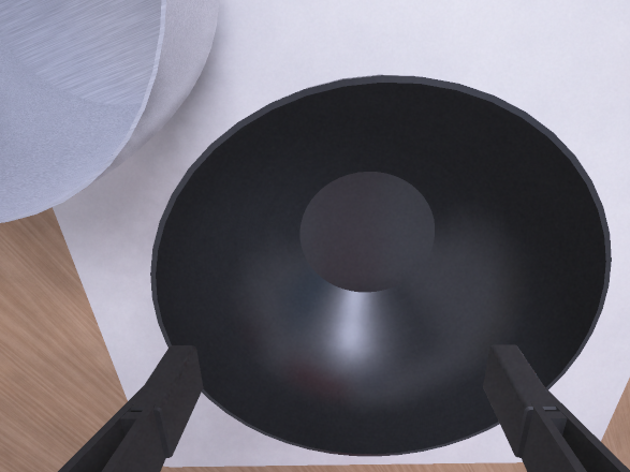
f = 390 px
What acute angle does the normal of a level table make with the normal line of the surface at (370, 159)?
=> 35 deg
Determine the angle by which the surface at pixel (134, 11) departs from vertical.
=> 90 deg
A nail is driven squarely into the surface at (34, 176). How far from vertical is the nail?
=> 84 deg
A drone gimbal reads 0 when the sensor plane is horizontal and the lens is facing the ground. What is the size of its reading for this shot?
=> 27 deg
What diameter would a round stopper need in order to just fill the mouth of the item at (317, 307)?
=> 7.3 inches
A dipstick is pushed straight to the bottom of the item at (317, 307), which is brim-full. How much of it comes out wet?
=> 3.0 inches
